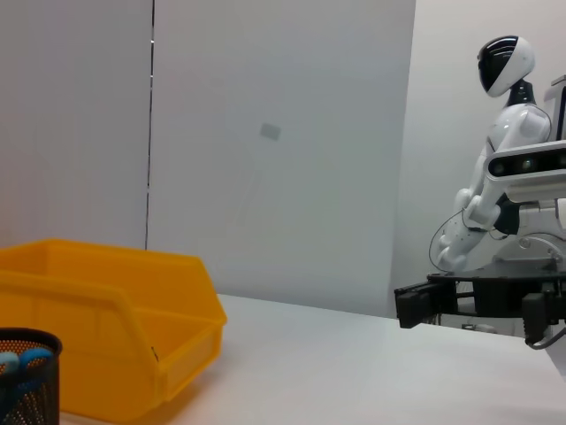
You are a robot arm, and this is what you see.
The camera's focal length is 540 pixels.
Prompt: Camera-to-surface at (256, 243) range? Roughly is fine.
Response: ~0.87 metres

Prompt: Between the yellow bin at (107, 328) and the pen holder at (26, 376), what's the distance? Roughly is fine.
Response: ~0.12 metres

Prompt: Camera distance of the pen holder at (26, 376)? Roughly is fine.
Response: ~0.31 metres

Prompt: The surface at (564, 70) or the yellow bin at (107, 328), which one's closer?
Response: the yellow bin at (107, 328)

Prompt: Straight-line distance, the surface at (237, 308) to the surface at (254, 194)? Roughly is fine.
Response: ~0.19 metres

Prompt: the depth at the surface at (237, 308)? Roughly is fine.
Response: ~0.79 metres

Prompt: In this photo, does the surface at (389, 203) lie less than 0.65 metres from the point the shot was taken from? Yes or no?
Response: no

